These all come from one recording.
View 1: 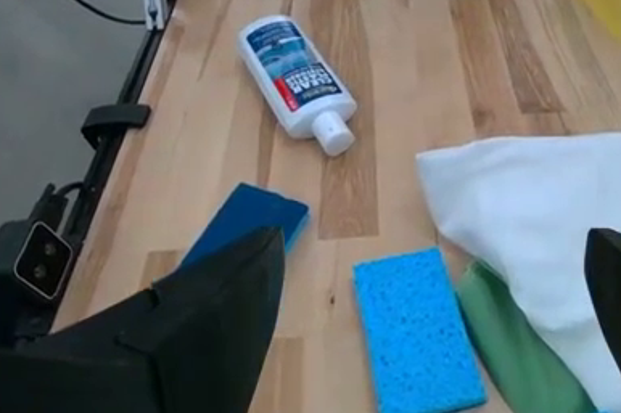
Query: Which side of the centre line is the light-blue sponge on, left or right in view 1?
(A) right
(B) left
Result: (A) right
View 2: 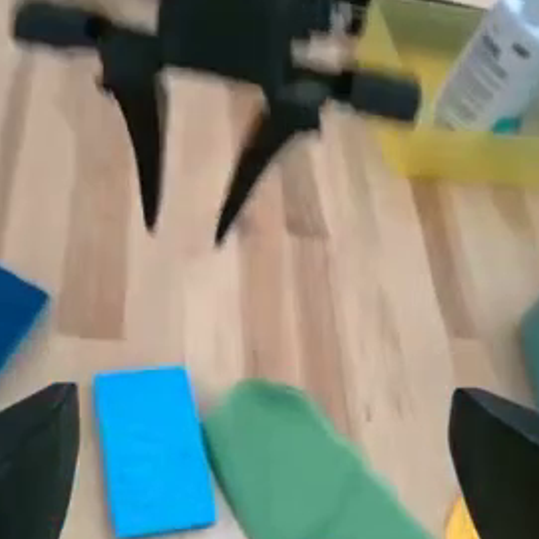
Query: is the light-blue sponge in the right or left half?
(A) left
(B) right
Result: (A) left
